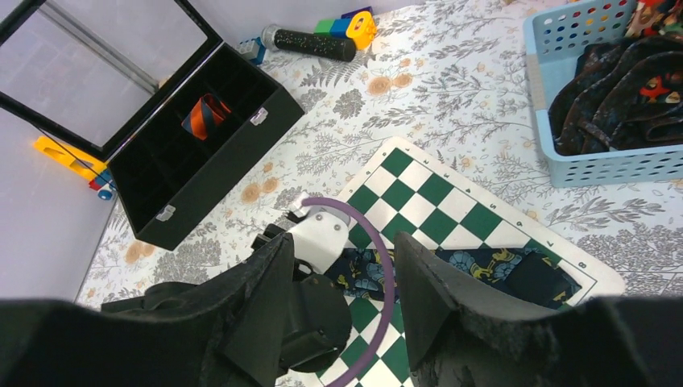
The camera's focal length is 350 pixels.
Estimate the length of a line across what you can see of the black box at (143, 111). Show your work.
True size ≈ 34.5 cm
Opposite edges: (99, 158), (218, 36)
Size in the image = √((218 − 99)² + (158 − 36)²) = 170 px
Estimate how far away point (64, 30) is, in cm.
68.0
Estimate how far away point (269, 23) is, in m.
0.743
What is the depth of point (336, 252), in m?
0.334
